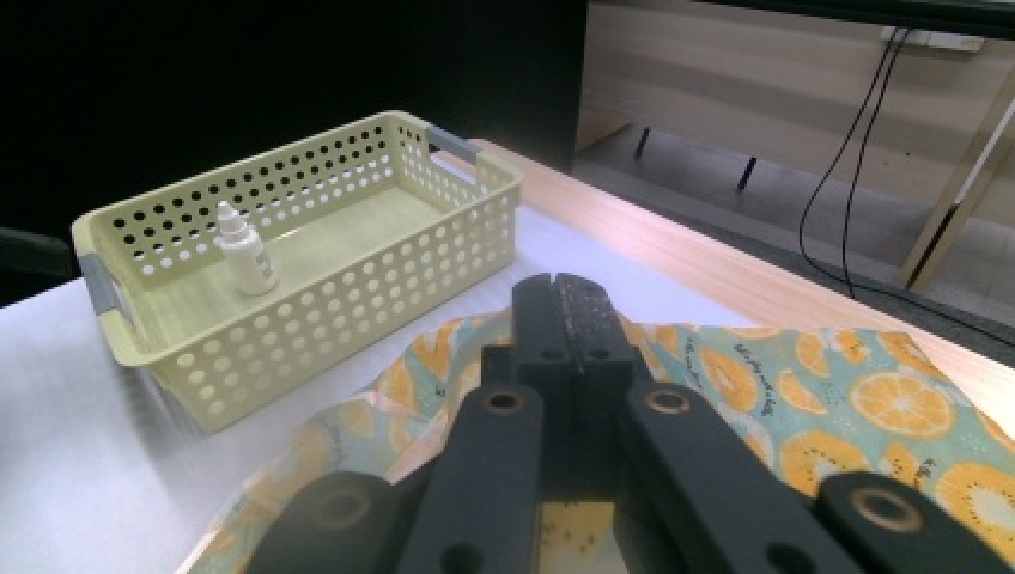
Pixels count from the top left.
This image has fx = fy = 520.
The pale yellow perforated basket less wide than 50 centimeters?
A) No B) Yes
B
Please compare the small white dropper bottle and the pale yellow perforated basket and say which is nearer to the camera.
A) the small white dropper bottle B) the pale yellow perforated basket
B
